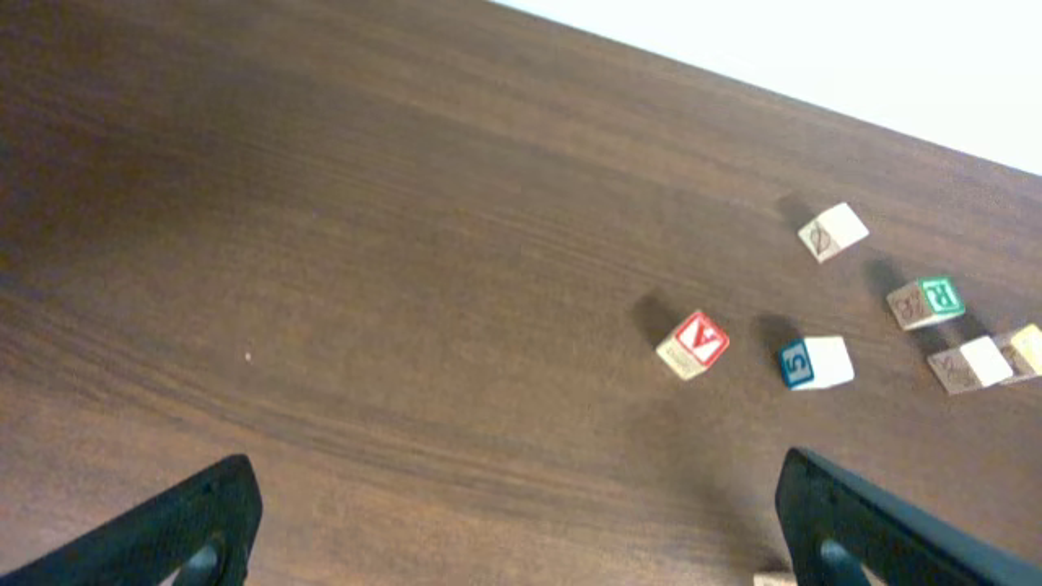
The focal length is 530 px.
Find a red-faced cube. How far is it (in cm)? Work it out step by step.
Pixel: (692, 347)
Edges: (672, 367), (715, 324)
Span in the image = √((715 - 672)² + (367 - 324)²) = 61 px
True span ≈ 4.1 cm
Distance from the camera = focal length × true span / span in the image = 530 × 4.1 / 61 = 35.6 cm
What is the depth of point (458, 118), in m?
0.43
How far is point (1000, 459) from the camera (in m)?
0.39
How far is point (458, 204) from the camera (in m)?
0.40
